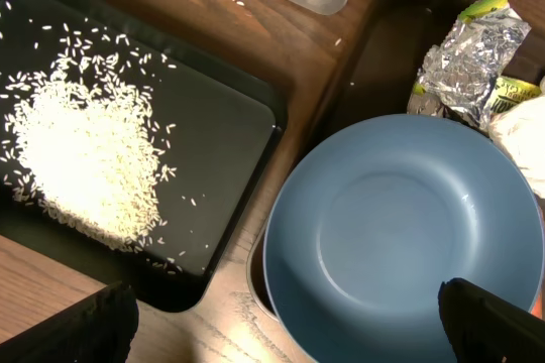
Does the right half of the photo contain more or less of the dark blue plate seen at <406, 213> than the left half?
=> more
For the dark blue plate seen at <406, 213> to come late in a sideways sweep across the picture, which side should the sweep start on, right or left?
=> left
